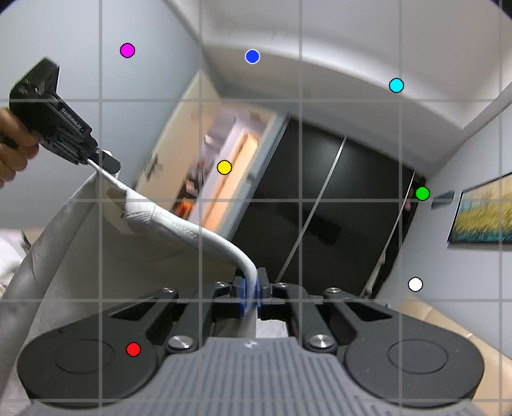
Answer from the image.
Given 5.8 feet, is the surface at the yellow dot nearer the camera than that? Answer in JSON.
{"answer": false}
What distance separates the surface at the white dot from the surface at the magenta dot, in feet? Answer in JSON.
{"answer_ft": 9.4}
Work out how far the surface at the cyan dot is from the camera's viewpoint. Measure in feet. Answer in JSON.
{"answer_ft": 4.7}
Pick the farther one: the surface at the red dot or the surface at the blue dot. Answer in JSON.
{"answer": "surface at the blue dot"}
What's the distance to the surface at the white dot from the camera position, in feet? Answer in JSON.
{"answer_ft": 4.7}
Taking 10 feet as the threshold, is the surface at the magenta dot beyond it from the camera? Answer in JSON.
{"answer": false}
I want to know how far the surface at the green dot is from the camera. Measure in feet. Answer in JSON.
{"answer_ft": 6.9}
